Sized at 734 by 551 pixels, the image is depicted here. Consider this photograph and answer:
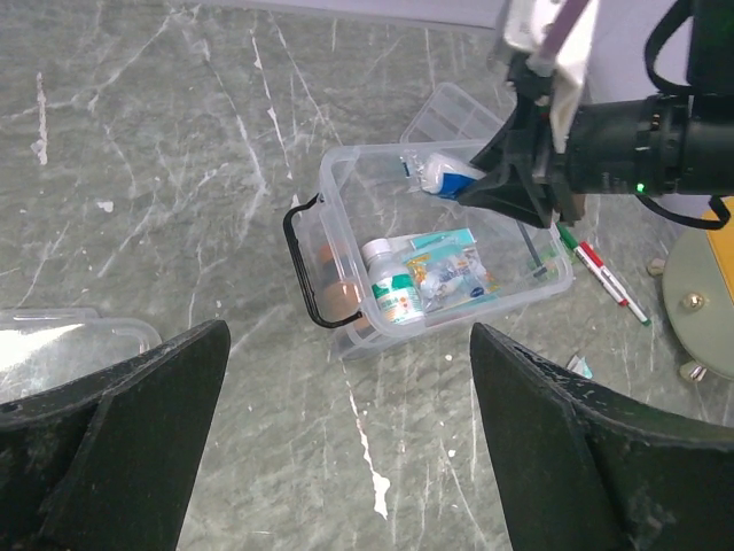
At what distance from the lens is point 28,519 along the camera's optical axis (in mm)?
62

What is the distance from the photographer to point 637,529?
0.060m

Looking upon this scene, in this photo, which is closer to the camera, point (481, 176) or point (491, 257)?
point (481, 176)

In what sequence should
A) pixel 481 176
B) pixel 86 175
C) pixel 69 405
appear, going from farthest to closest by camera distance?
pixel 86 175 > pixel 481 176 > pixel 69 405

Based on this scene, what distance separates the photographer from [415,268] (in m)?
0.460

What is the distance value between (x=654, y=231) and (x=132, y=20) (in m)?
0.763

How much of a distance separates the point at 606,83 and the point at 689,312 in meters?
0.494

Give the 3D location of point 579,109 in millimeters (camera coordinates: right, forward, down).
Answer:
(132, 275, -104)

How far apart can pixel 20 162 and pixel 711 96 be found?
0.515 metres

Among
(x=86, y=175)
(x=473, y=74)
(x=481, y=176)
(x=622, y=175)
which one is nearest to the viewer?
(x=622, y=175)

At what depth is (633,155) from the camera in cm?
25.5

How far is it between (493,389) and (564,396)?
3.4 centimetres

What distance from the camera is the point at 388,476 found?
1.330ft

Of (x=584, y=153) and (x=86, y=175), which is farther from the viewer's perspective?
(x=86, y=175)

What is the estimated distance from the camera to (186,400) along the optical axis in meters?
0.116

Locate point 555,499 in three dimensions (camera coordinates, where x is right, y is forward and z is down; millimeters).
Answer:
(35, 82, 41)

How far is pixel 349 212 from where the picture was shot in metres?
0.498

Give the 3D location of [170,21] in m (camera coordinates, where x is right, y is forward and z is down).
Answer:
(-0.224, 0.509, -0.295)

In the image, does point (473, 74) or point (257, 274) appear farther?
point (473, 74)

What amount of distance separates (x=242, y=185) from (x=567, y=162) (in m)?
0.318

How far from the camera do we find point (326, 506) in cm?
37.8

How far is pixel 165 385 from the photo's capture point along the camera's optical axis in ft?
0.342

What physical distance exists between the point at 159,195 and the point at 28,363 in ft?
0.590
